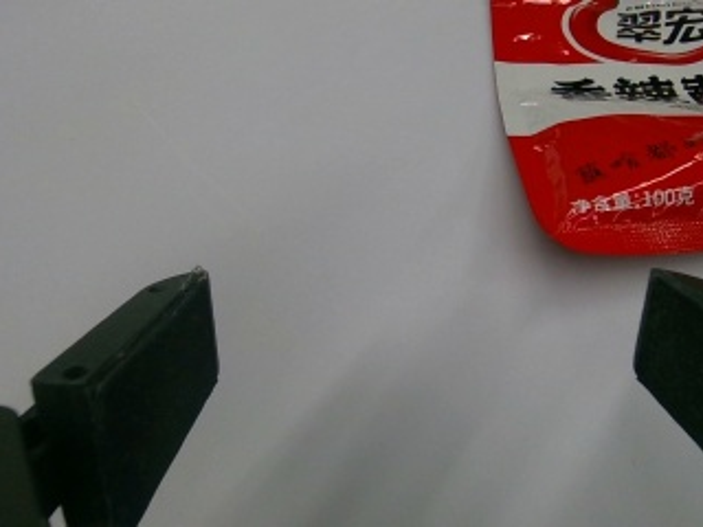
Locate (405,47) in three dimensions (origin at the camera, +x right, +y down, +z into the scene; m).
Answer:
(0.027, -0.107, 0.234)

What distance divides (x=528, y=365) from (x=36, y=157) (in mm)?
219

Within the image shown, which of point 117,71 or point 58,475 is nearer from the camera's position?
point 58,475

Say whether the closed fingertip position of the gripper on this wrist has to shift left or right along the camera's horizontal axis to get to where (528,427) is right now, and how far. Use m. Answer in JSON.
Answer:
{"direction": "right", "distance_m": 0.035}

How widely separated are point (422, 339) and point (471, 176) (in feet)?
0.23

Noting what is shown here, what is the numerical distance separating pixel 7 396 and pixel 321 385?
98 millimetres

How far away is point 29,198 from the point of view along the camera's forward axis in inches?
7.88

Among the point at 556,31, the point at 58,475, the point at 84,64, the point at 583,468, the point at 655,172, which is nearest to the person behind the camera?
the point at 58,475

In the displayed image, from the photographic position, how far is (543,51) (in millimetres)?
221

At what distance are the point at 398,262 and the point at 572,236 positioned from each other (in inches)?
2.23

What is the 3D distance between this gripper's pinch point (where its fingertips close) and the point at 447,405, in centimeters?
4.3

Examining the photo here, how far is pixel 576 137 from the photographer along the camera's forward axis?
168 millimetres

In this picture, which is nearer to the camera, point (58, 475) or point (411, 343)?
point (58, 475)

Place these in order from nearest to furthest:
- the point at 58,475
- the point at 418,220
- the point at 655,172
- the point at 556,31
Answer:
the point at 58,475, the point at 655,172, the point at 418,220, the point at 556,31

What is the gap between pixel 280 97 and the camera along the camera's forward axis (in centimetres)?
22.1

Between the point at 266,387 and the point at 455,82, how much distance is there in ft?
0.52

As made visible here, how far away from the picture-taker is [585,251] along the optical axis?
13.9 centimetres

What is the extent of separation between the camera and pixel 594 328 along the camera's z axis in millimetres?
145

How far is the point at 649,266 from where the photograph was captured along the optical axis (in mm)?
155

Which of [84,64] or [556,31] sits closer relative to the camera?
[556,31]

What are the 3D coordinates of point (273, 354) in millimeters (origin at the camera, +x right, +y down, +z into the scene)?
(-24, 29, 151)

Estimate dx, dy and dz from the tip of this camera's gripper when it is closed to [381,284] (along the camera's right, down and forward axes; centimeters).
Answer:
(-0.5, 0.0, 4.9)

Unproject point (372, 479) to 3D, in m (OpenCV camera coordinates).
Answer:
(0.006, 0.058, 0.128)

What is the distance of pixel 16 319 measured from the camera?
0.17m

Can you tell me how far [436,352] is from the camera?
0.15 m

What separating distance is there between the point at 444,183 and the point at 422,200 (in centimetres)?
1.2

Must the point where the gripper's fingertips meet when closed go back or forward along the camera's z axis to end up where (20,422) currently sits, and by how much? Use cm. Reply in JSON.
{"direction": "back", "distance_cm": 5.0}
